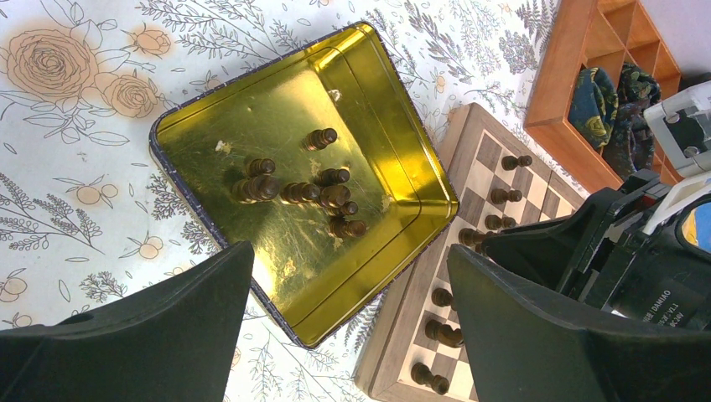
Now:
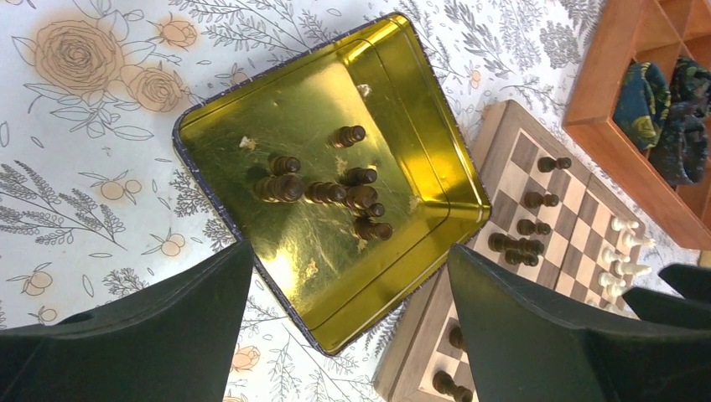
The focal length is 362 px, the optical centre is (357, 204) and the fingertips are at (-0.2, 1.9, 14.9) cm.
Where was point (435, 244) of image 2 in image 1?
[408, 241]
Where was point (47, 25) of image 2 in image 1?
[19, 34]
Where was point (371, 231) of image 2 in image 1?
[346, 229]
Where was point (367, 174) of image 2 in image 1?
[340, 174]
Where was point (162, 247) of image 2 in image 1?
[140, 250]
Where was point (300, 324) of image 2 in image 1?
[281, 320]
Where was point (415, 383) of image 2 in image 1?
[394, 375]
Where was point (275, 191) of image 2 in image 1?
[252, 191]
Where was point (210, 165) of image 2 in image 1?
[186, 168]
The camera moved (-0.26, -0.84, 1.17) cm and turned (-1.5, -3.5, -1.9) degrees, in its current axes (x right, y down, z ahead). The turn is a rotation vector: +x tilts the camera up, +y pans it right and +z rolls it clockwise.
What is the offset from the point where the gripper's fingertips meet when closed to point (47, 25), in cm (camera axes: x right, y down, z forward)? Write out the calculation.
Same point in image 1: (19, 34)
Lens distortion: small, but the parallax is too slight for a reliable depth
Depth ≈ 19.6 cm
Right of the camera ≈ -17.0 cm
Down from the camera ≈ -9.9 cm
From the fingertips = (right, down, depth) − fingertips = (-17.0, -9.9, 19.6) − (-0.2, 1.9, 14.9) = (-16.8, -11.8, 4.7) cm
Between the fingers? no
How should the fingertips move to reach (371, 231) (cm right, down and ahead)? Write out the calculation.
Same point in image 1: (346, 229)
Lens distortion: small
With the camera's turn undone = (346, 229) rotated by (1.5, 3.5, 1.9) degrees = (367, 219)
Disparity in y = 219 − 231 = -12 px
Pixels from centre = 219 − 204 = 15 px
Depth = (focal length × move down − pixels from centre × move ahead) / disparity = (362 × (-0.84) − 15 × 1.17) / (-12) = (-304.08 − 17.55) / (-12) = -321.63 / (-12) = 26.8 cm
Right of the camera = (x − centre x) × depth / focal length = (371 − 357) × 26.8 / 362 = 1.0 cm
Down from the camera = (y − centre y) × depth / focal length = (231 − 204) × 26.8 / 362 = 2.0 cm
From the fingertips = (right, down, depth) − fingertips = (1.0, 2.0, 26.8) − (-0.2, 1.9, 14.9) = (1.2, 0.1, 11.9) cm
Between the fingers? no
